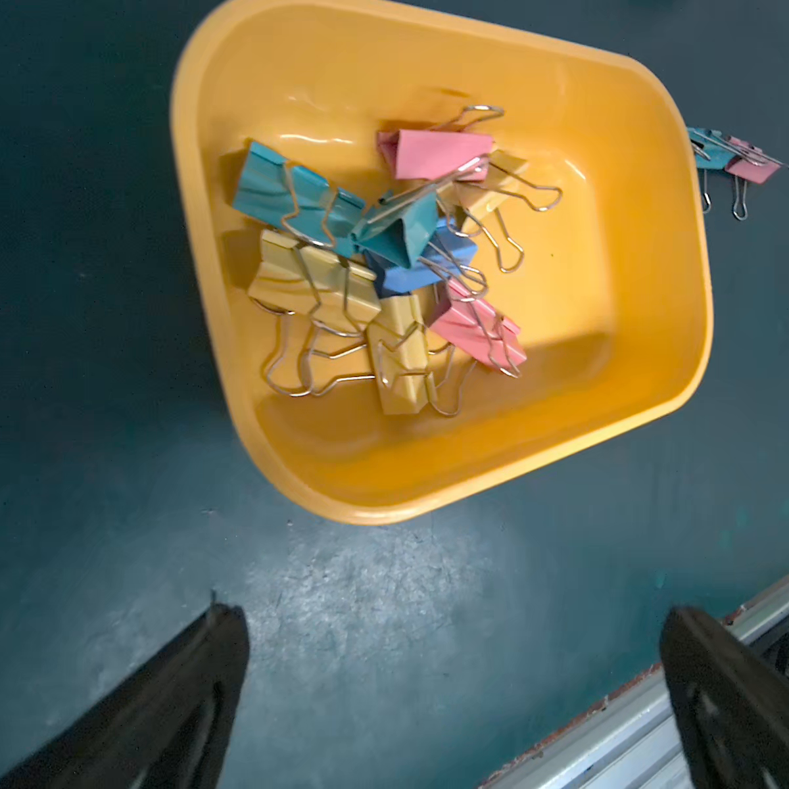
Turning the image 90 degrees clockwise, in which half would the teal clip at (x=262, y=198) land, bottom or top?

top

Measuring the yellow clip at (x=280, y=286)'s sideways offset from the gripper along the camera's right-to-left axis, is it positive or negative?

positive

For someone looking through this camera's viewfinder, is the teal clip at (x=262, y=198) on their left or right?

left

